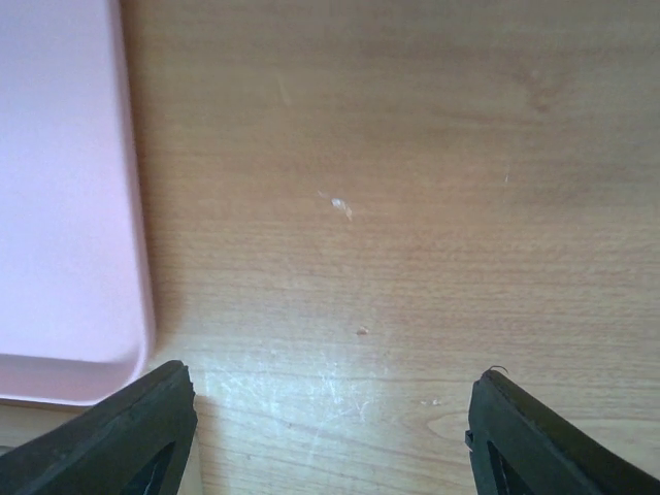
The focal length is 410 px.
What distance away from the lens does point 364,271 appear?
0.142 metres

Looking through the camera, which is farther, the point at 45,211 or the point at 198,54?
the point at 45,211

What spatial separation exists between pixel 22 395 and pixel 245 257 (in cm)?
10.8

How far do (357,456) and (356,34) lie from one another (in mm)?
155

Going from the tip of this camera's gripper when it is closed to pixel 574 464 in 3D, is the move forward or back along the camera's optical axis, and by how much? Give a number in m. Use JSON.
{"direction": "back", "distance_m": 0.040}

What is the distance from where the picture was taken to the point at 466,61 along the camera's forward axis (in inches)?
4.75

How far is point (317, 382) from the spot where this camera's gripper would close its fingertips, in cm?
6.4

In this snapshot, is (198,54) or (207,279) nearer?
(198,54)

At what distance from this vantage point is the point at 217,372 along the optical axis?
161 mm

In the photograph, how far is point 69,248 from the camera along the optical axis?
0.502 ft

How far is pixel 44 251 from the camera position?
15.5 cm

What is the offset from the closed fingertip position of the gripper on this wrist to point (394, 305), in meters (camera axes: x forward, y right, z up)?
(0.049, 0.022, 0.013)

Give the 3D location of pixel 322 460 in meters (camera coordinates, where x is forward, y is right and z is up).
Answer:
(0.166, -0.003, -0.088)

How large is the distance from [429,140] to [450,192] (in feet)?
0.059

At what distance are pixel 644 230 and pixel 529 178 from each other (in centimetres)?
4.0

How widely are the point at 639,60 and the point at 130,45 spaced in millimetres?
156

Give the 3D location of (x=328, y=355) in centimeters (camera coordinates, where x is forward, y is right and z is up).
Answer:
(15.3, -0.1, -4.1)

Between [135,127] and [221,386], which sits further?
[221,386]

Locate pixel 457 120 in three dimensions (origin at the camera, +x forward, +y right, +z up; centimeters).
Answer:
(12.5, 3.9, 3.9)

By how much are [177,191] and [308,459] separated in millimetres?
120

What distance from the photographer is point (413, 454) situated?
0.160 metres

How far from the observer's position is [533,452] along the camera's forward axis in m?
0.064

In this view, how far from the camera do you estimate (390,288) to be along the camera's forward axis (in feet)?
0.468

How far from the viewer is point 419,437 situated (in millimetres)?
157

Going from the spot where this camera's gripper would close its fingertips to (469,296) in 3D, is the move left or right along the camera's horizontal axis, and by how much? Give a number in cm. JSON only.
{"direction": "right", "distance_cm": 4.7}
